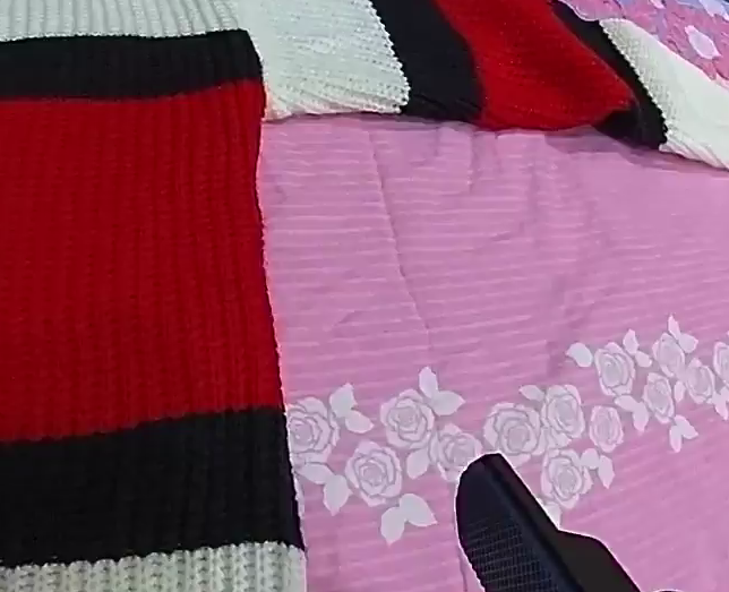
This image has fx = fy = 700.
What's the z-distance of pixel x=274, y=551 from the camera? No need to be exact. 7 in or so.
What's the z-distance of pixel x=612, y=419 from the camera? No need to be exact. 11 in or so.
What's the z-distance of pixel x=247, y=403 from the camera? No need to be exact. 8 in or so.
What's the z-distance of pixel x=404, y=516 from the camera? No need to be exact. 9 in or so.
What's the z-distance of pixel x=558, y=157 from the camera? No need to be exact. 14 in or so.
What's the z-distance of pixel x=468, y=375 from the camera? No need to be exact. 10 in or so.
